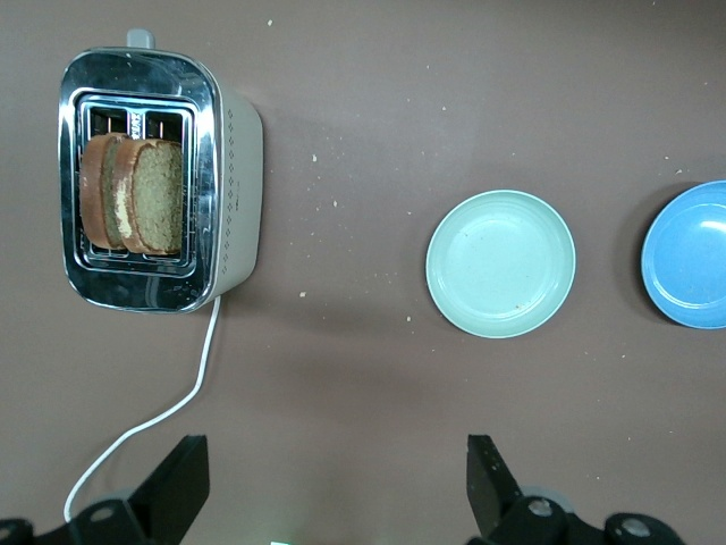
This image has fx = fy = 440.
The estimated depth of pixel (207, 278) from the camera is 17.0in.
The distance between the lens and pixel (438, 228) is 22.7in.
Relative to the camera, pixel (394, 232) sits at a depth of 23.5in.
